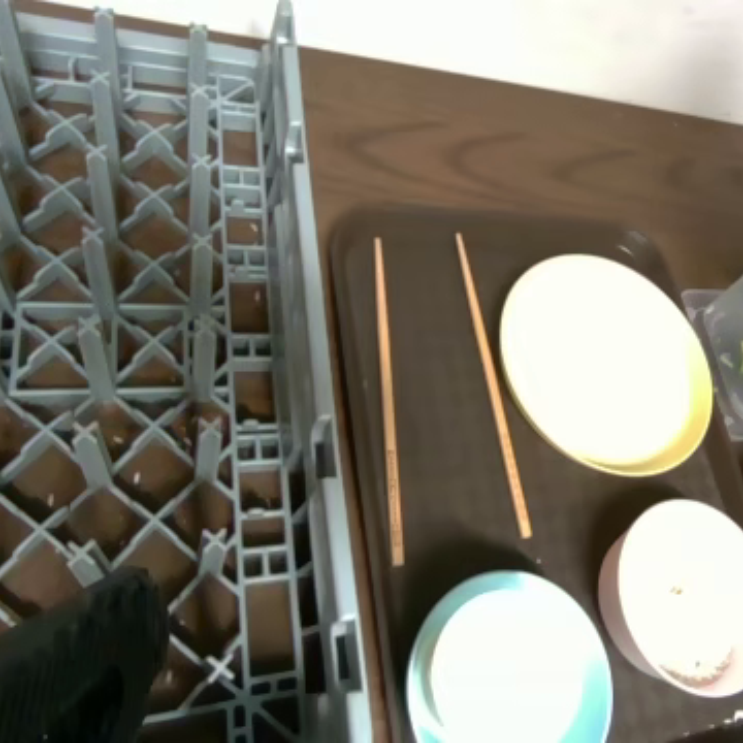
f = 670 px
If you ran np.flipud on the photo, which side would the light blue bowl at pixel <595, 659> appear on, right or left?
Answer:
right
Relative to the light blue bowl at pixel <595, 659>, is steering to the left a move away from or toward it?
Answer:
away from
